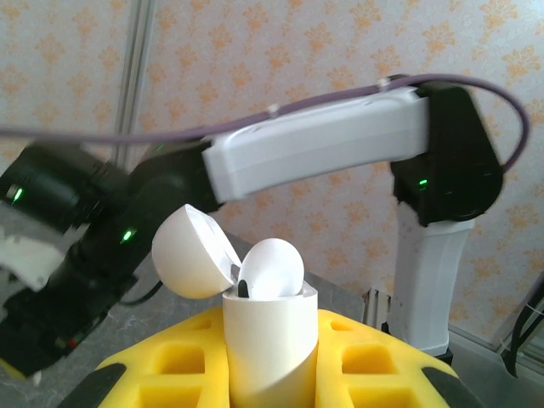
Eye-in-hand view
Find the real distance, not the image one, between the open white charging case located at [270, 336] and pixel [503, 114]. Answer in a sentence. That's roughly 713 mm.
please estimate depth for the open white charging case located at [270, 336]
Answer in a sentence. The open white charging case located at [270, 336] sits about 65 mm away.
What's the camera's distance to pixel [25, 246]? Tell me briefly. Roughly 317 mm.
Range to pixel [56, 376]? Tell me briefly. 383 mm, roughly.
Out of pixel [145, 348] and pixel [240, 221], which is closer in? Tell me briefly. Pixel [145, 348], by the look of it.
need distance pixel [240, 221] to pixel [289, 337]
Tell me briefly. approx 784 mm
